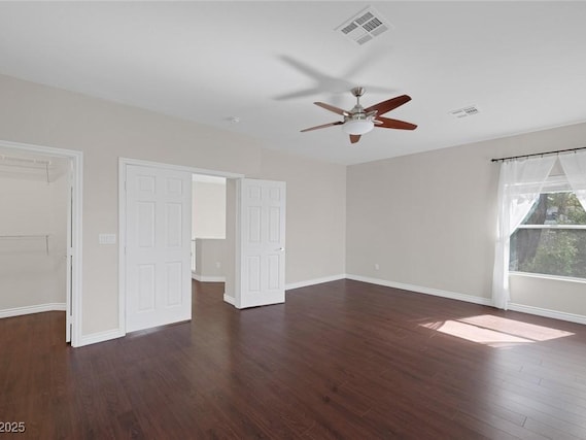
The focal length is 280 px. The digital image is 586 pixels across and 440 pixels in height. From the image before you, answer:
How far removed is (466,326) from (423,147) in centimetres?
331

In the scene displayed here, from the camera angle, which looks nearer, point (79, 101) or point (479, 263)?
point (79, 101)

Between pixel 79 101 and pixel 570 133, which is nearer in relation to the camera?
pixel 79 101

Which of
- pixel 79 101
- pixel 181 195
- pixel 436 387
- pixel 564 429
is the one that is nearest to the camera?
pixel 564 429

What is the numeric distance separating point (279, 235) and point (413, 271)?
118 inches

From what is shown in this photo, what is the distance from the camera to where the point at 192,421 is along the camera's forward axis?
6.73 ft

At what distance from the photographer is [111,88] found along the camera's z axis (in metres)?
3.14

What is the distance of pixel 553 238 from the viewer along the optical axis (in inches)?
170

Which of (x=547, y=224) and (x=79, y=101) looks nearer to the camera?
(x=79, y=101)

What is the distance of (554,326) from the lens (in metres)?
3.89

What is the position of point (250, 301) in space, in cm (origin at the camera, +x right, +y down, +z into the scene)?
(-73, 140, 481)

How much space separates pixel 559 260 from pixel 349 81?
169 inches

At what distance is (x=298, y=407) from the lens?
220cm

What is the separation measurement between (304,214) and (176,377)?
4249 millimetres

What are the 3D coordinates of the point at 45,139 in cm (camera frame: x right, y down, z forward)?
(-269, -88, 307)

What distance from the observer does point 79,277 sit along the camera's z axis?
10.7 feet

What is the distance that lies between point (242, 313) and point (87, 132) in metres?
3.24

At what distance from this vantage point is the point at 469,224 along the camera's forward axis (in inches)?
201

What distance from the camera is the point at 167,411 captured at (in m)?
2.17

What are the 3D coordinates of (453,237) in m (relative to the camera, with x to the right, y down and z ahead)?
(3.10, 0.34, 5.31)

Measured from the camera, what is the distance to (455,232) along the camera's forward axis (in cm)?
529

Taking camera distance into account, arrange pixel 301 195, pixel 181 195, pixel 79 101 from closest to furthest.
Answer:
1. pixel 79 101
2. pixel 181 195
3. pixel 301 195

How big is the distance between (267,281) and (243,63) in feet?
11.6
